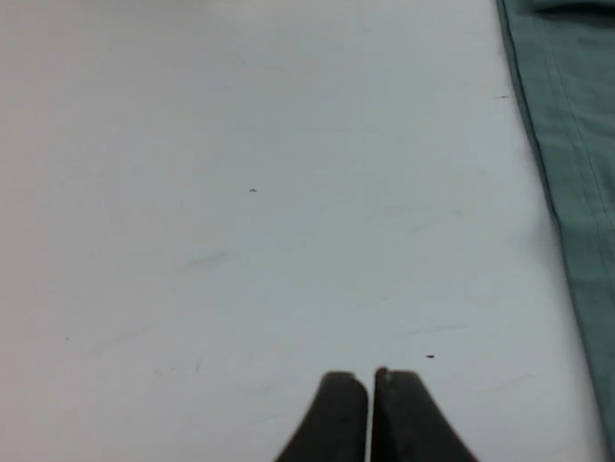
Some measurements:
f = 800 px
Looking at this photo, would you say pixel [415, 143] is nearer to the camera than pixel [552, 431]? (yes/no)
No
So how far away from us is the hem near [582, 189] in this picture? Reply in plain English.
35.0 cm from the camera.
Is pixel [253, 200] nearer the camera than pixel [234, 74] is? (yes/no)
Yes
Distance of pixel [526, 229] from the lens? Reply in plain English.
It's 33.7 cm away.
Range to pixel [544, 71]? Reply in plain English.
Pixel [544, 71] sits about 43.0 cm away.
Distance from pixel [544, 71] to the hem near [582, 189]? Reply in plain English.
Around 10.5 cm.
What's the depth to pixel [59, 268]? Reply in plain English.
Depth: 34.5 cm.
